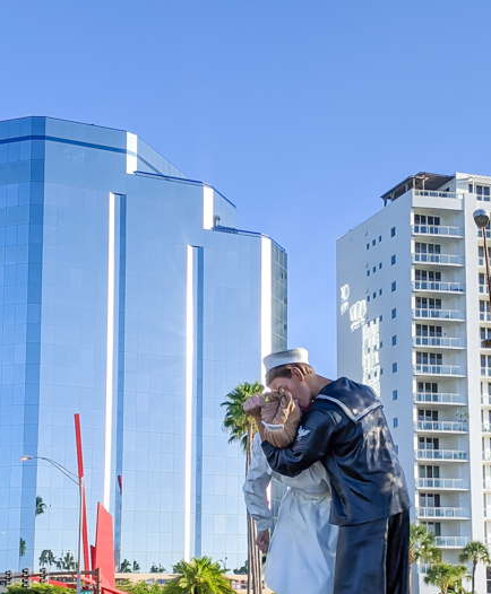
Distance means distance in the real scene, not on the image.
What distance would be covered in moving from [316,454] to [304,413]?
0.37m

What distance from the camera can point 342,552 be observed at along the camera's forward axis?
8.14 metres

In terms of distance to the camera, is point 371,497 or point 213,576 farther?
point 213,576

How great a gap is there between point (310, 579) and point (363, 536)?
24.7 inches

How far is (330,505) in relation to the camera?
334 inches

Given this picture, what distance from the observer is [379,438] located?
8.38 meters

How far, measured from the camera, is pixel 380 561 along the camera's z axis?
805cm

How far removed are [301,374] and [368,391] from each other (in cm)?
58

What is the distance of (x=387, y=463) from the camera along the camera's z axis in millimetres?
8341

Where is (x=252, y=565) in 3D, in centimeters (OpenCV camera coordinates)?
(43, 1613, 6258)

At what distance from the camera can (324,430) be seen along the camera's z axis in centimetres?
811

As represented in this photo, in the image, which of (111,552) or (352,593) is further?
(111,552)

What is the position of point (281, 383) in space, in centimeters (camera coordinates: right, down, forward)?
(29, 71, 855)

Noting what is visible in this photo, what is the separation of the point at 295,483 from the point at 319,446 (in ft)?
1.71

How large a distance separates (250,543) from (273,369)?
52.4 m

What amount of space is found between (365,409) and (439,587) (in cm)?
7176

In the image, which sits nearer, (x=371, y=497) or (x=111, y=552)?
(x=371, y=497)

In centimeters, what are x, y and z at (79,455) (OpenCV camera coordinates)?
(-989, 951, 6306)

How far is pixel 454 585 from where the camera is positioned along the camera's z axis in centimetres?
7580

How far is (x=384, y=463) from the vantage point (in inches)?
327

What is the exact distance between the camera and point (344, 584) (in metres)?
8.06
